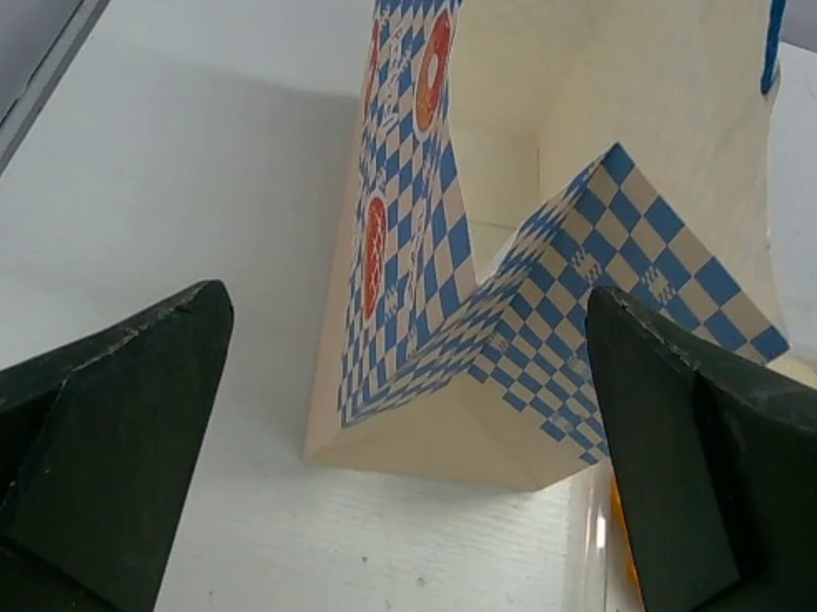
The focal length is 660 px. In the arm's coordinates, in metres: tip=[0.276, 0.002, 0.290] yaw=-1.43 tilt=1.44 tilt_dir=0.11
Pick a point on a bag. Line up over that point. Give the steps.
Bag: pixel (558, 148)
Going straight down, the gripper lands at: (304, 494)
Offset right in the image ≈ 0.160 m
Offset up in the image ≈ 0.243 m
Image right, in the arm's axes = (cos(yaw), sin(yaw)) = (cos(-1.43), sin(-1.43)) = (0.140, -0.990)
Image up, in the arm's axes = (-sin(yaw), cos(yaw)) = (0.990, 0.140)
Move = offset right × image right + offset up × image up = 0.160 × (0.140, -0.990) + 0.243 × (0.990, 0.140) = (0.263, -0.124) m
Goal = tip + move = (0.276, 0.002) + (0.263, -0.124) = (0.539, -0.122) m
Distance to move = √(0.263² + (-0.124)²) = 0.291 m
Lined up before the move (within 0.02 m)? 0.291 ≥ 0.02, so no
